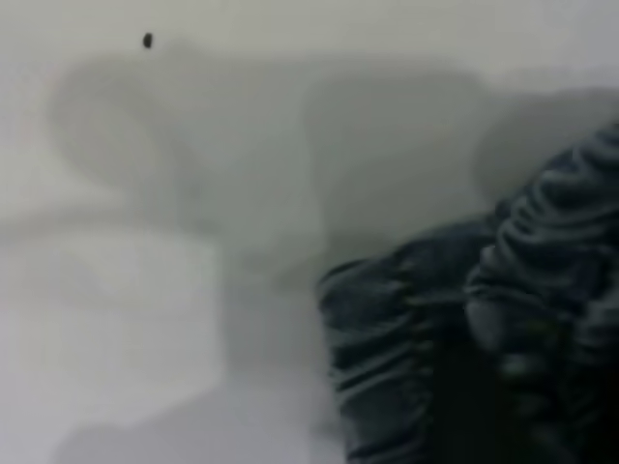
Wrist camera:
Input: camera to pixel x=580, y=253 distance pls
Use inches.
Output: 5.2 in
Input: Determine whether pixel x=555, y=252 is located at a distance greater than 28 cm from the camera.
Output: no
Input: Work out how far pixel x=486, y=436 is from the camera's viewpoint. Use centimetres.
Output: 8.8 cm
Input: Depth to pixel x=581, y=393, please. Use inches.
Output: 4.7 in
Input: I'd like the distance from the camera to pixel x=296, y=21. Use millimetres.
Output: 136 mm
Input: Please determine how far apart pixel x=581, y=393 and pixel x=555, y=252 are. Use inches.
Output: 1.2 in
